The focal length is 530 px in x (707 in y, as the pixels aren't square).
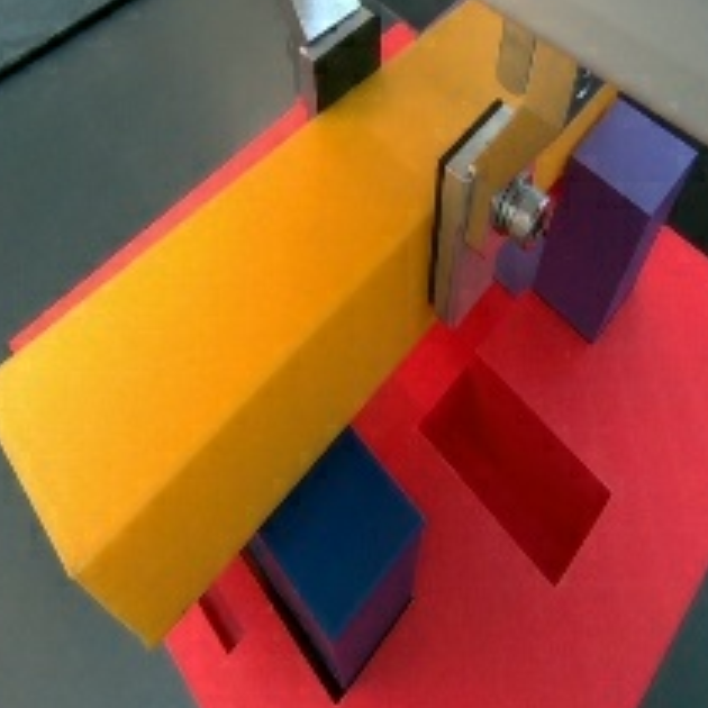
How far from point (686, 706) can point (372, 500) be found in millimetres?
164

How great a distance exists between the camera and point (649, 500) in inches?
6.95

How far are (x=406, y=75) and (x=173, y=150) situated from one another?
0.788 feet

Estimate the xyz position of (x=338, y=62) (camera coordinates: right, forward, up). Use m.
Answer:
(-0.004, 0.127, 0.053)

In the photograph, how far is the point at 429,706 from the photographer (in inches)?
6.09

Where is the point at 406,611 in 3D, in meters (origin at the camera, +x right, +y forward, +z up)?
(0.017, 0.166, -0.061)

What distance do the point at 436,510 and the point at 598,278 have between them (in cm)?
8.4

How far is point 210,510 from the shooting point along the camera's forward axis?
9.8cm

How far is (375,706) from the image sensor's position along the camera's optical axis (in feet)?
0.510

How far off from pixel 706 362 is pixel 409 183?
15.0 centimetres

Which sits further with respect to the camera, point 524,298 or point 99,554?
point 524,298

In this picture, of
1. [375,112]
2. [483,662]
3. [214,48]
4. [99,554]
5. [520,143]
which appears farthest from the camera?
[214,48]

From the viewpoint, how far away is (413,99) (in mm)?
131

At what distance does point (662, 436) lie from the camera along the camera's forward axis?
0.609 ft

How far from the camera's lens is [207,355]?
9.6 cm

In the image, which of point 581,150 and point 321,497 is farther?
point 581,150

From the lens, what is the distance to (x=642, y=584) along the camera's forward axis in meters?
0.165

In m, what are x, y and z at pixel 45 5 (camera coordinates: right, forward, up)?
(-0.220, 0.376, 0.187)

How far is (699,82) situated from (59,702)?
0.252 metres

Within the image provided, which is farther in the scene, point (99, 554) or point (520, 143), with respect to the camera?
point (520, 143)

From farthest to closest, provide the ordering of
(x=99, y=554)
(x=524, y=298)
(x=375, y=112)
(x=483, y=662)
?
(x=524, y=298)
(x=483, y=662)
(x=375, y=112)
(x=99, y=554)

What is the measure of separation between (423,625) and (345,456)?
0.062m

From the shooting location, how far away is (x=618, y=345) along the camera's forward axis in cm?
20.2
